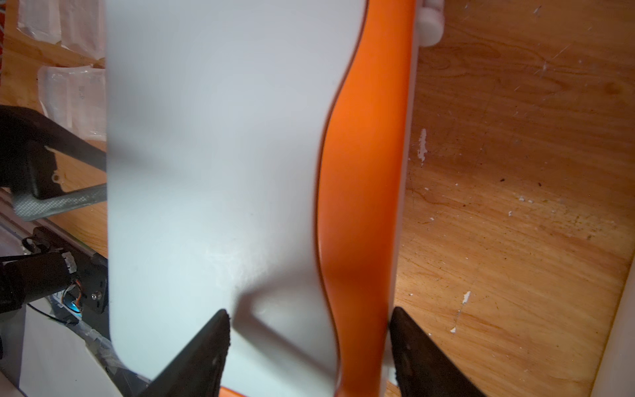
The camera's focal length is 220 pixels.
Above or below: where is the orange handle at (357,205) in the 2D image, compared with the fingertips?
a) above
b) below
a

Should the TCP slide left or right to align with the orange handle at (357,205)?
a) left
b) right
b

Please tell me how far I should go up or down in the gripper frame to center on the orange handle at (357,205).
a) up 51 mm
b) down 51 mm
a

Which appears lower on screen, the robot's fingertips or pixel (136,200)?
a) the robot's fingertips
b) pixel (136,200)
a

